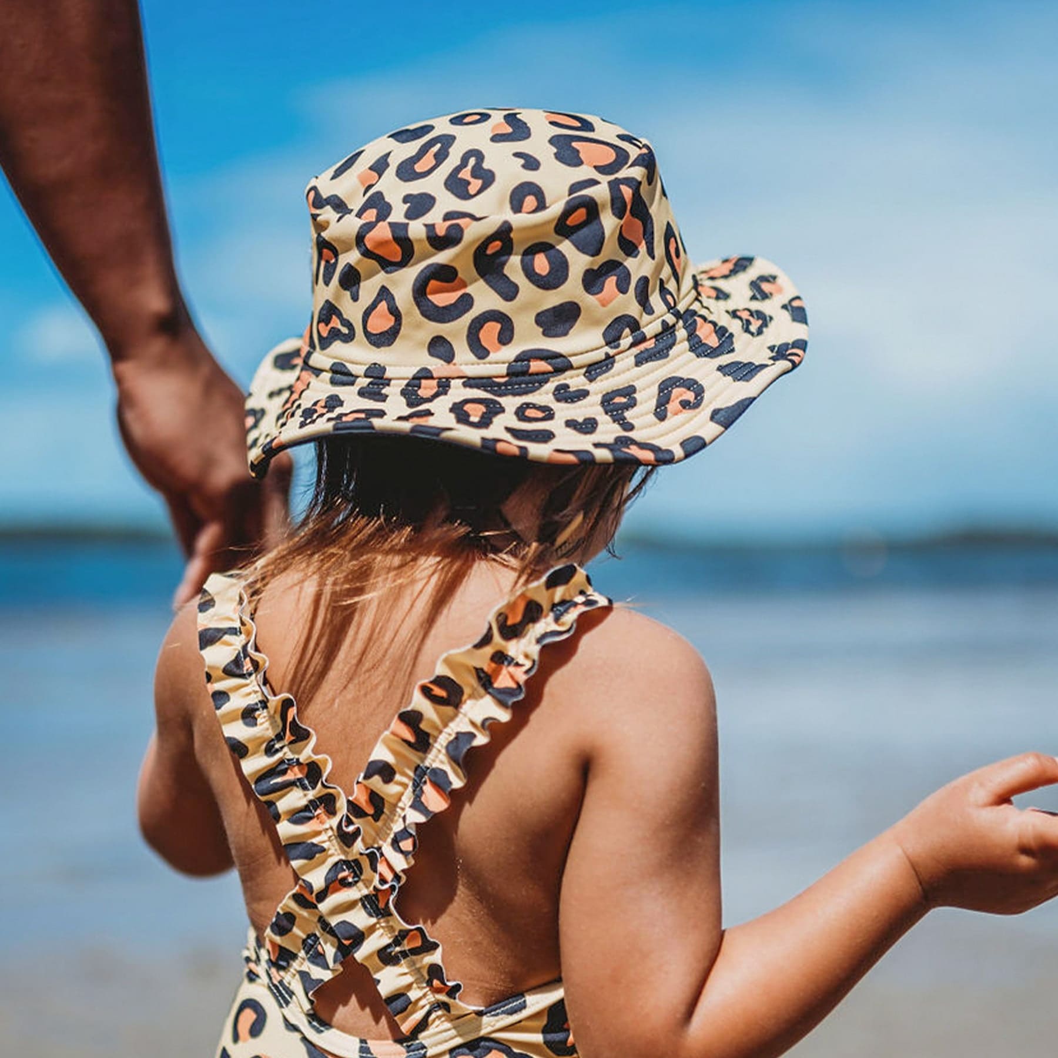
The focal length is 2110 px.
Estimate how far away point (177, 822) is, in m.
1.127
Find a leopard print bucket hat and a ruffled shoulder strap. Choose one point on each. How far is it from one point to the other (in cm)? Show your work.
Leopard print bucket hat: pixel (518, 300), depth ≈ 98.8 cm
Ruffled shoulder strap: pixel (380, 798), depth ≈ 98.2 cm
Offset across the image ≈ 24.1 cm
Depth offset = 98.8 - 98.2 = 0.6 cm
Distance = sqrt(offset across the image^2 + depth offset^2) = sqrt(24.1^2 + 0.6^2) = 24.1 cm
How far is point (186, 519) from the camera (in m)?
1.182
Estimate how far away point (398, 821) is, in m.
0.979
